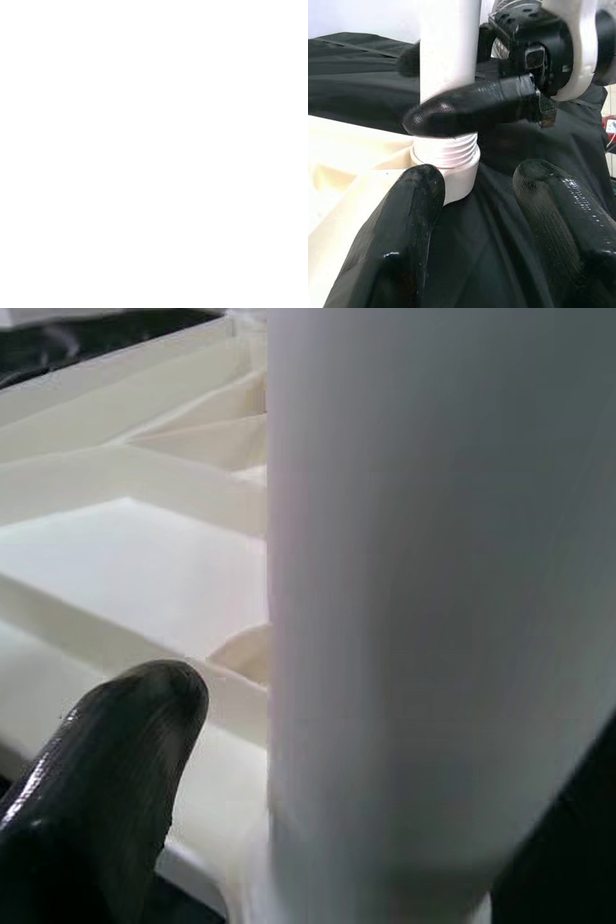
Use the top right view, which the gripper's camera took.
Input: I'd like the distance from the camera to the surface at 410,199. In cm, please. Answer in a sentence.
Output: The surface at 410,199 sits 7.0 cm from the camera.
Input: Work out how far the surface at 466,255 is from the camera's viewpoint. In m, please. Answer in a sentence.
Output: The depth of the surface at 466,255 is 0.191 m.
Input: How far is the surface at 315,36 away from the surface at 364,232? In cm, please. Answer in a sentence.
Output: From the surface at 315,36 to the surface at 364,232 it is 70.9 cm.
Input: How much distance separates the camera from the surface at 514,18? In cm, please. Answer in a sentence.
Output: The camera is separated from the surface at 514,18 by 15.0 cm.
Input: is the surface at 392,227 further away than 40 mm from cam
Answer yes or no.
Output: Yes.
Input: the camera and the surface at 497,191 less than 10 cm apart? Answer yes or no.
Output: No.
